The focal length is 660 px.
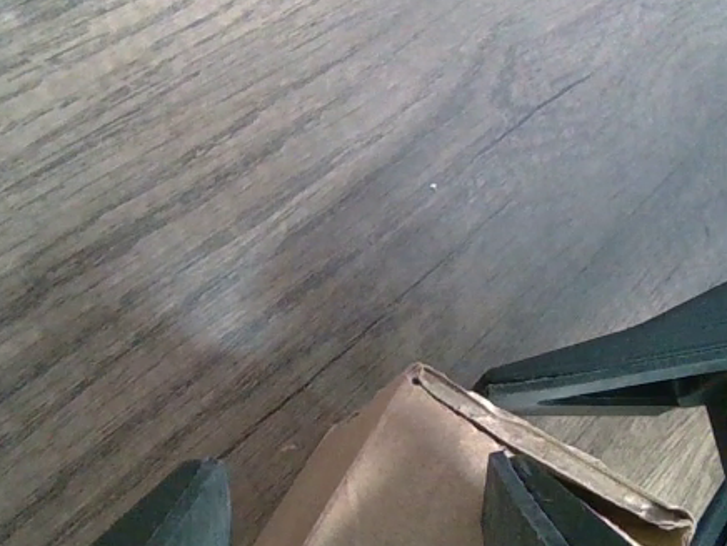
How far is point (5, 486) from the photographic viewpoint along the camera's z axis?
0.466 feet

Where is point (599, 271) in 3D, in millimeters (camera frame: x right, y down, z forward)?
(91, -1, 254)

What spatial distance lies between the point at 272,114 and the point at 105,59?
4.5cm

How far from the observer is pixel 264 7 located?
6.96 inches

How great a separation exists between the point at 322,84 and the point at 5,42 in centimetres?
8.1

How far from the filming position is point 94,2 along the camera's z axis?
15.2 centimetres

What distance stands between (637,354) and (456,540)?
63 millimetres

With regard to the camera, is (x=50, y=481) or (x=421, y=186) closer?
(x=50, y=481)

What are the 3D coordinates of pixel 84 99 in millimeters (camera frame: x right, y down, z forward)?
(-66, -41, 151)

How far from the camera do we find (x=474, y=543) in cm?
9.5

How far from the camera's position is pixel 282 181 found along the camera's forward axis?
0.18 meters

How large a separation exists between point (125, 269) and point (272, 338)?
4.3 cm

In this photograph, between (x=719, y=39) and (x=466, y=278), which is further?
(x=719, y=39)

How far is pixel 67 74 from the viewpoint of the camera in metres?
0.15

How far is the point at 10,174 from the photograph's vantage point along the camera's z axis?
14.3 centimetres

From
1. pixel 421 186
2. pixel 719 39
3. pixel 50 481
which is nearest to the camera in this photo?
pixel 50 481

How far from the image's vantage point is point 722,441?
0.18 metres

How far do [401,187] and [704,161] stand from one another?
0.17 m

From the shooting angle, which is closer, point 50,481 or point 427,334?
point 50,481

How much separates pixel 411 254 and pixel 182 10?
3.74 inches

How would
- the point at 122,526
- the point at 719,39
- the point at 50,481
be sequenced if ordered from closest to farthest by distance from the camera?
the point at 122,526 < the point at 50,481 < the point at 719,39

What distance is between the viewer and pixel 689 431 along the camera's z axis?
28.8cm

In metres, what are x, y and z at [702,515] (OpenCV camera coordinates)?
(0.151, 0.107, 0.292)
